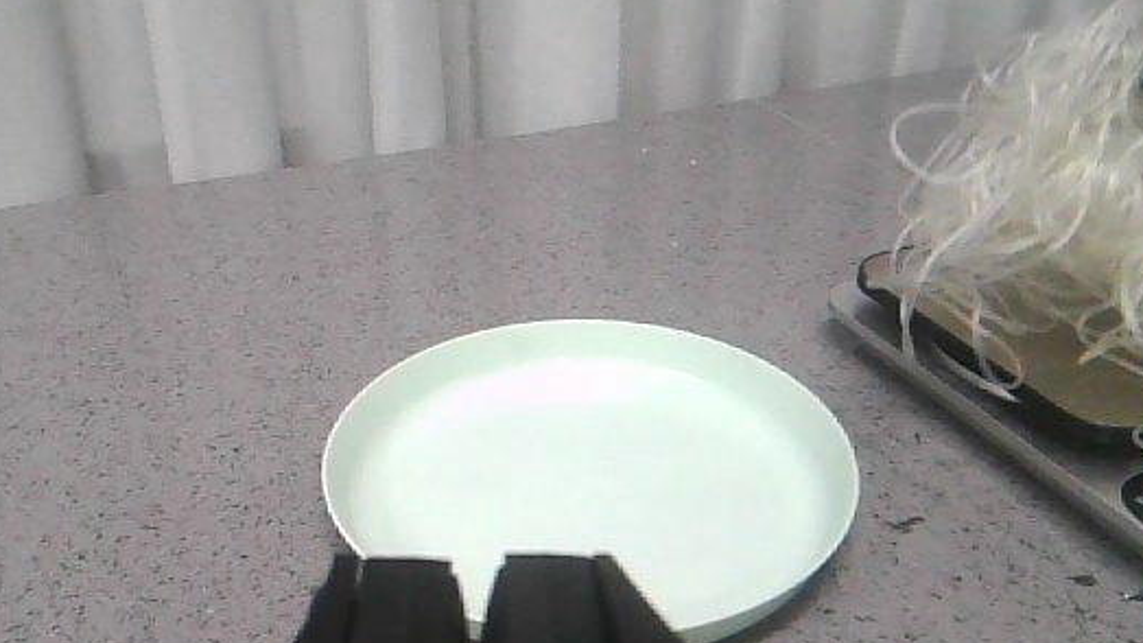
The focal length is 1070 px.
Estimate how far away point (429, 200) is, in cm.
63.1
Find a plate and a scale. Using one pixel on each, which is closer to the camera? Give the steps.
Plate: pixel (647, 445), depth ≈ 40.2 cm
Scale: pixel (1115, 482), depth ≈ 34.7 cm
Compare the depths: 34.7 < 40.2
Answer: scale
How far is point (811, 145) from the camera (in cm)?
68.3
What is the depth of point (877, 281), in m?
0.440
